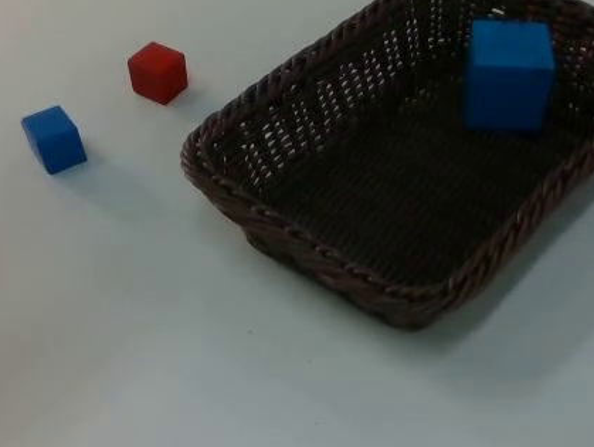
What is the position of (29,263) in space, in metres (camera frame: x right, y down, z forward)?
(-0.163, 0.025, 0.531)

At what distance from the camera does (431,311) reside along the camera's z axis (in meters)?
0.44

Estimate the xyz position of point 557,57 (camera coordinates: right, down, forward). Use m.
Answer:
(0.180, -0.114, 0.608)

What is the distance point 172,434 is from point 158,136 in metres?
0.24

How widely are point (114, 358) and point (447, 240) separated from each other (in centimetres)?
20.8

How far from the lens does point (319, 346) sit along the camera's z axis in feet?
1.58

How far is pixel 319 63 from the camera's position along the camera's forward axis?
1.829 ft

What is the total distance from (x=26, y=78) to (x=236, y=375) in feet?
1.06

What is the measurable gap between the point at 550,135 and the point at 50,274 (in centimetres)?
33.8

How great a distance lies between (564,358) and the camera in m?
0.47

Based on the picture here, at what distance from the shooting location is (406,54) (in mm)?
621

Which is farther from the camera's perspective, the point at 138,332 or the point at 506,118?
the point at 506,118

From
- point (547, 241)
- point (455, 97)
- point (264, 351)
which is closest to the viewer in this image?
point (264, 351)

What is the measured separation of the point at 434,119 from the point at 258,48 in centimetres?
16.4

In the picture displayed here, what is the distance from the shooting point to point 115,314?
50.1cm

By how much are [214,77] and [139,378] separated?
276 mm

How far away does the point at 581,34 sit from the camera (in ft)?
1.95

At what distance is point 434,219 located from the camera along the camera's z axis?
1.756 feet

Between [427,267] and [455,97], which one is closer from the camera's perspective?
[427,267]

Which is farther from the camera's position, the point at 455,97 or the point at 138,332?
the point at 455,97

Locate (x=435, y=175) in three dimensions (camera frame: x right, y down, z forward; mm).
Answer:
(90, -31, 564)

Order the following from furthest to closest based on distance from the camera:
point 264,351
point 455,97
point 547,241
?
point 455,97 > point 547,241 > point 264,351

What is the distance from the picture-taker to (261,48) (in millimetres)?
688
